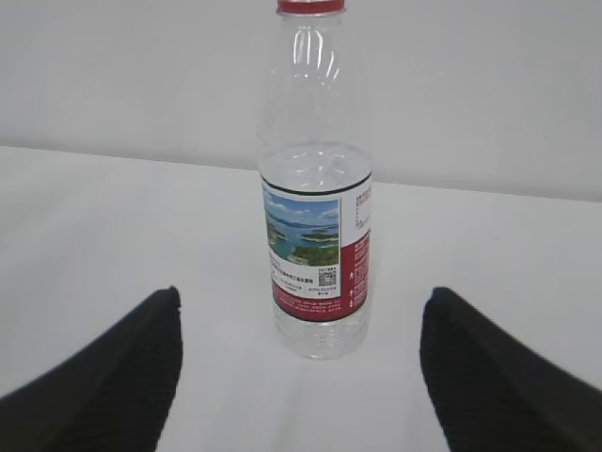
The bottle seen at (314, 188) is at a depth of 9.2 inches.
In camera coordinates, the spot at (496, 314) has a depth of 13.0 inches.
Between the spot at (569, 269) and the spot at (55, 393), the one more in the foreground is the spot at (55, 393).
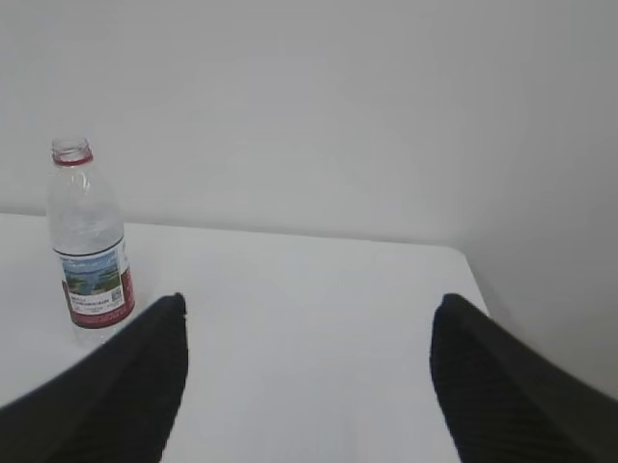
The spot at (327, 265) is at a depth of 25.9 inches.
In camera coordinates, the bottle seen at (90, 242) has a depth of 17.2 inches.
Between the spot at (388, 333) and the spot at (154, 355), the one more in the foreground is the spot at (154, 355).
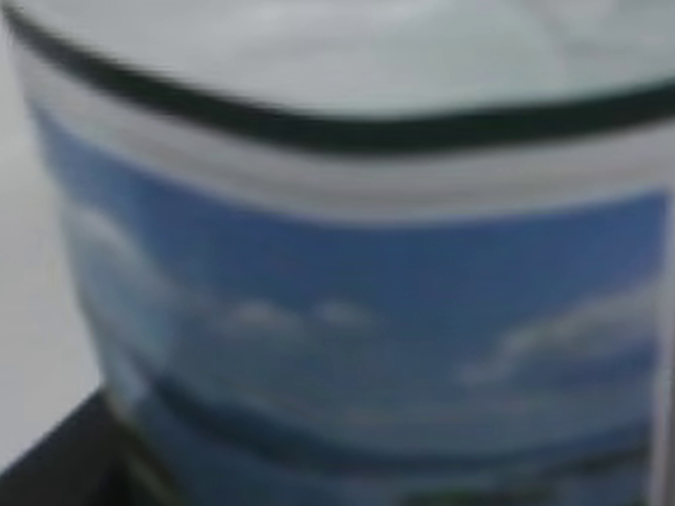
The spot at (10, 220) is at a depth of 14.7 inches.
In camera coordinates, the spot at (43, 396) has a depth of 12.4 inches.
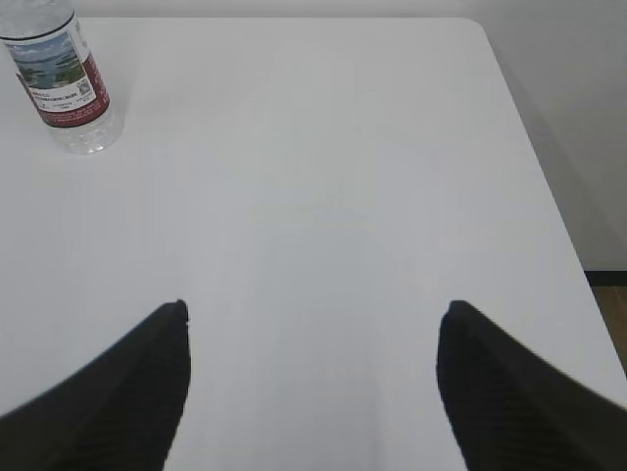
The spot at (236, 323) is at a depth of 13.9 inches.
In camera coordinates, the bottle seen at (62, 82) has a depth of 15.9 inches.
